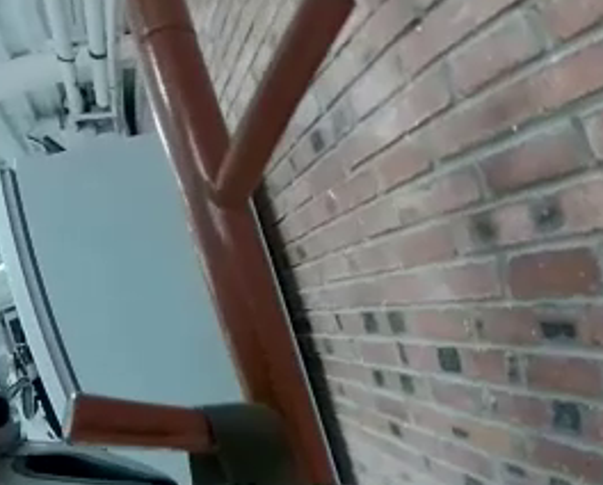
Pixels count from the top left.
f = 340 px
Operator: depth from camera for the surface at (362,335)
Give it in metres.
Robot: 0.664
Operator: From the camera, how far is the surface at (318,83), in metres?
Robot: 0.603
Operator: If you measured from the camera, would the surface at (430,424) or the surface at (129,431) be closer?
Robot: surface at (129,431)
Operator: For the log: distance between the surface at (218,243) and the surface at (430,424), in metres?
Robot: 0.558
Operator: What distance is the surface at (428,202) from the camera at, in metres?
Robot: 0.462
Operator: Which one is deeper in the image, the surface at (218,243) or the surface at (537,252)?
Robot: surface at (537,252)
